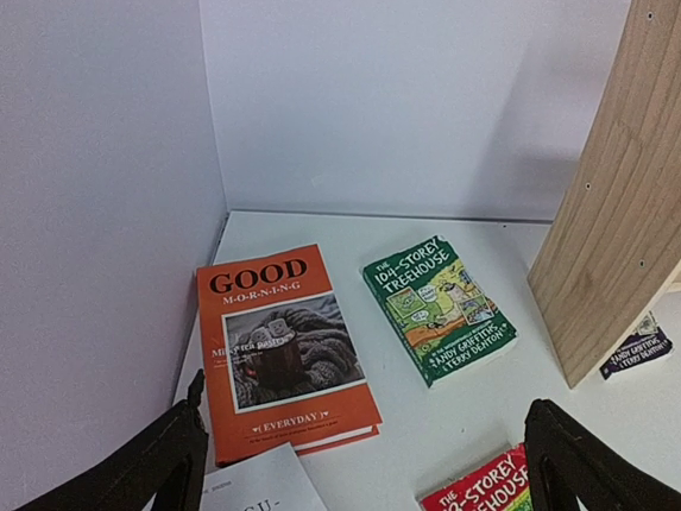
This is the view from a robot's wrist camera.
If I put my fingers on the left side of the orange book, from the camera's view, are they between the orange book and the green paperback? no
If I'm facing the camera, should I look to my left or right of the green paperback to find the orange book? right
